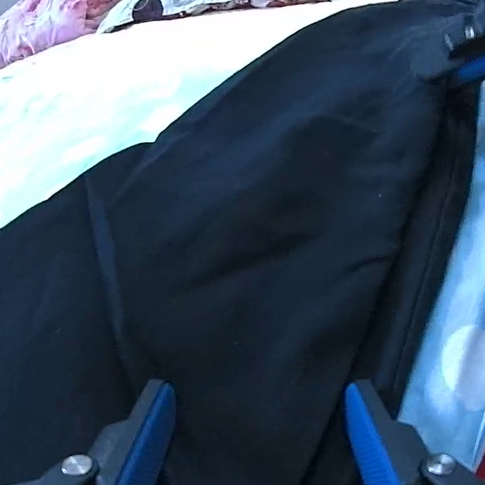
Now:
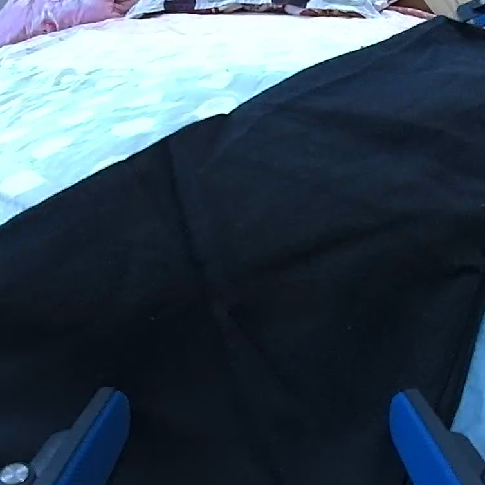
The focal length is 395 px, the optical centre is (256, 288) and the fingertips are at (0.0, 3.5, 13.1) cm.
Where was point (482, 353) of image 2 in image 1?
[429, 347]
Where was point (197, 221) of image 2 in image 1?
[104, 254]
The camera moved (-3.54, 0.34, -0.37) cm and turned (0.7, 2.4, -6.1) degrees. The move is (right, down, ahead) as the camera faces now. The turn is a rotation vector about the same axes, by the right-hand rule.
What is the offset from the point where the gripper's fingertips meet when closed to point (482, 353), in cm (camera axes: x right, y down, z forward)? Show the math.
Match in image 1: (429, 347)
Lens distortion: too large to triangulate
Depth: about 13.6 cm
Right of the camera: about 8.9 cm
Down from the camera: about 2.6 cm
Offset = (right, down, depth) - fingertips = (8.9, 2.6, 13.6) - (0.0, 3.5, 13.1) = (8.9, -0.9, 0.5) cm
Between the fingers? no
